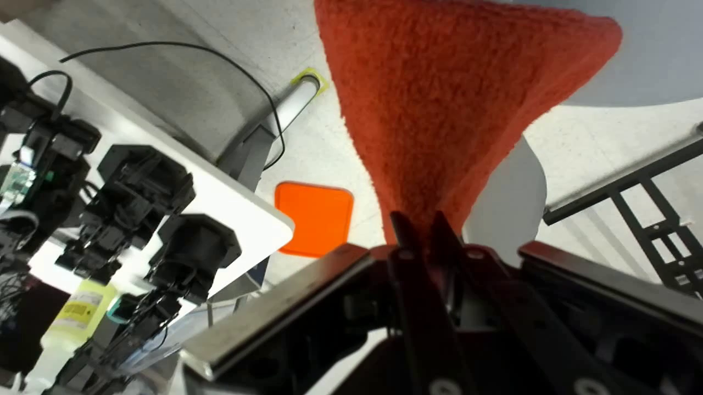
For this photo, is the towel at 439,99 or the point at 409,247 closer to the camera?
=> The point at 409,247
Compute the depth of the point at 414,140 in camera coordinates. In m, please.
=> 0.166 m
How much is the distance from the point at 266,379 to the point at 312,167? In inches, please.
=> 56.2 in
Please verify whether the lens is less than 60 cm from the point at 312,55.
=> No
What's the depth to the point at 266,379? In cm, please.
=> 8.7 cm
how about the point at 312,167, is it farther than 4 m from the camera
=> No
